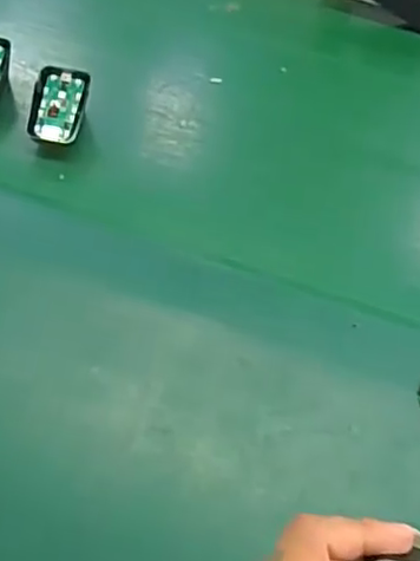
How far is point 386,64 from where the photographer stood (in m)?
0.79

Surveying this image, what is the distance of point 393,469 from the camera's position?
1.522ft

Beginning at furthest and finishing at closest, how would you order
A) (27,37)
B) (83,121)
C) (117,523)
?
(27,37)
(83,121)
(117,523)

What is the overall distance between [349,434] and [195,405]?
10.3cm

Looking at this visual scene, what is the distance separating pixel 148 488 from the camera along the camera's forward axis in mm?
439

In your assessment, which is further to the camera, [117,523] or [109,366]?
[109,366]

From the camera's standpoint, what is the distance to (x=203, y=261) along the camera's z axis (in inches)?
21.70

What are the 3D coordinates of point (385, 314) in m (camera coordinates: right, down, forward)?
(0.130, 0.025, 0.530)

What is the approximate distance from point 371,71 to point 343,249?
297mm

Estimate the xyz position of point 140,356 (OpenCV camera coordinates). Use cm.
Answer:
(-4.8, 5.2, 49.0)

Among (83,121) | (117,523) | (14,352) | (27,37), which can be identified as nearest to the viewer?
(117,523)

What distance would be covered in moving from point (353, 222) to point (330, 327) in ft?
0.35

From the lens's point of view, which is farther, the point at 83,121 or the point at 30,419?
the point at 83,121

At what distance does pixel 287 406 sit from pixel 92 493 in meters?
0.14

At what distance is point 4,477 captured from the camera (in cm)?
43.6

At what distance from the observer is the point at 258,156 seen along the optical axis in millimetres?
631

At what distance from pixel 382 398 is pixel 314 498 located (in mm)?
85

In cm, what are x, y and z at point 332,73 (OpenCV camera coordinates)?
(12.9, -21.8, 74.6)

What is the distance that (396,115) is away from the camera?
2.432 ft

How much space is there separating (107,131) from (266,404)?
28.2 centimetres

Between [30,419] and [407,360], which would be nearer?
[30,419]

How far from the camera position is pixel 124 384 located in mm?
476

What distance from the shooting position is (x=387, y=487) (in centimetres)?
45.8
